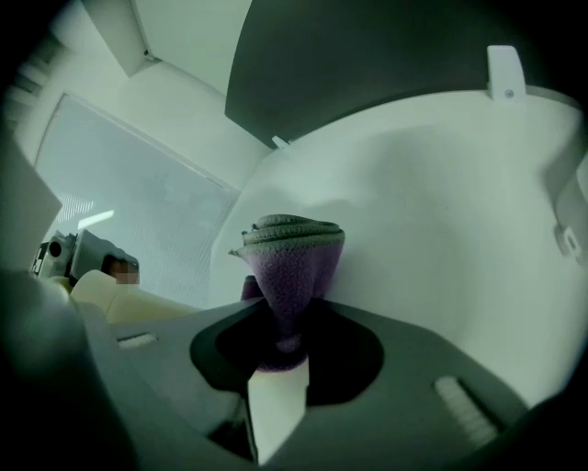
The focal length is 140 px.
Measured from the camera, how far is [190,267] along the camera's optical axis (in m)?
0.813

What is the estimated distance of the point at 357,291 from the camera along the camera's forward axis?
0.100 metres

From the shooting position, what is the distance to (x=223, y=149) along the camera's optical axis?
2.373 feet

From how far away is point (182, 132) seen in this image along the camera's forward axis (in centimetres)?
57.6

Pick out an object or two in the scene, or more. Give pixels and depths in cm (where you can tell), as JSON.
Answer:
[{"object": "bunched purple cloth", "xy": [292, 263], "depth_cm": 8.1}, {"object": "white tabletop", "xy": [442, 238]}]

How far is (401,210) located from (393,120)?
13.8 cm

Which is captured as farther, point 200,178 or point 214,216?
point 214,216

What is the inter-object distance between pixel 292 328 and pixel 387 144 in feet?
0.676

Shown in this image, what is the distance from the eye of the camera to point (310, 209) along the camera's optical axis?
0.194 m

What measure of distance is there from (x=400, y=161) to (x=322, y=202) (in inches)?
4.04

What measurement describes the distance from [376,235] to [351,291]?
0.050m

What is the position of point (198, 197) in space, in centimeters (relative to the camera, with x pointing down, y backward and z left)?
(-22.7, -77.5, 58.8)

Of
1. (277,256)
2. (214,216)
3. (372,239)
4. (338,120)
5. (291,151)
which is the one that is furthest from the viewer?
(214,216)

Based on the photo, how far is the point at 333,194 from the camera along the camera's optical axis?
6.65 inches

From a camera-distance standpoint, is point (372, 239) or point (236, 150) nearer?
point (372, 239)

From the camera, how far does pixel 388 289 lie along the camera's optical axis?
0.273ft

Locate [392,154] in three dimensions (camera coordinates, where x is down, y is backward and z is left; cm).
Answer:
(-8.5, -11.8, -10.8)

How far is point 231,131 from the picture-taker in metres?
0.699
